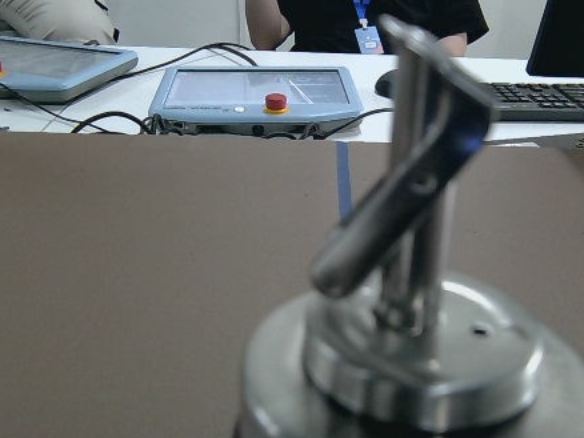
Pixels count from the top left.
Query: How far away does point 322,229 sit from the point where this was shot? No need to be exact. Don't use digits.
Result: forty-four centimetres
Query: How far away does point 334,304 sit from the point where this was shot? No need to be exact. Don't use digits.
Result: nineteen centimetres
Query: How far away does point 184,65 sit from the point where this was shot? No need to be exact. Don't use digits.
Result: one hundred eleven centimetres
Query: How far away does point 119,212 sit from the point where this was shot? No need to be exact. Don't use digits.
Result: forty-six centimetres
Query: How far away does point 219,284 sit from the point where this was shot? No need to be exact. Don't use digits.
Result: thirty-eight centimetres
